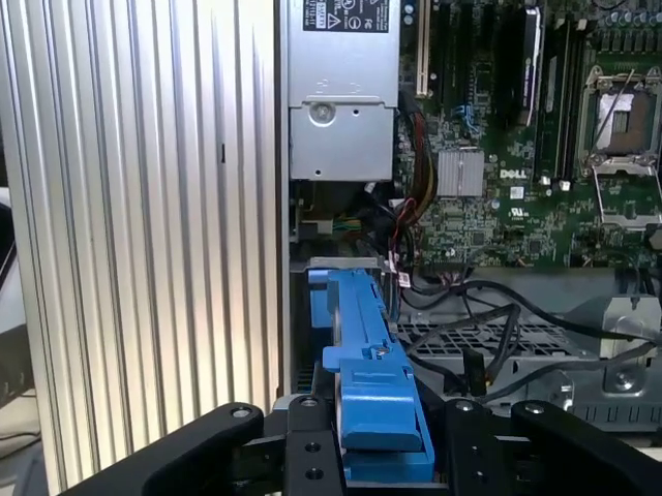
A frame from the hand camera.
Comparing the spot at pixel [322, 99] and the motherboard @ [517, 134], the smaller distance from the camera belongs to the spot at pixel [322, 99].
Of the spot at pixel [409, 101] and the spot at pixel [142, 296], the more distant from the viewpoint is the spot at pixel [142, 296].
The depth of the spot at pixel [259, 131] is 42 cm.
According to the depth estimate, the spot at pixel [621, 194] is 41 cm from the camera.
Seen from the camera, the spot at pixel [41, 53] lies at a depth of 40 cm.
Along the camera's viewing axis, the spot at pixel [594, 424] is 35 cm out.
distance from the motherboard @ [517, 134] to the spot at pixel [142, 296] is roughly 42 cm
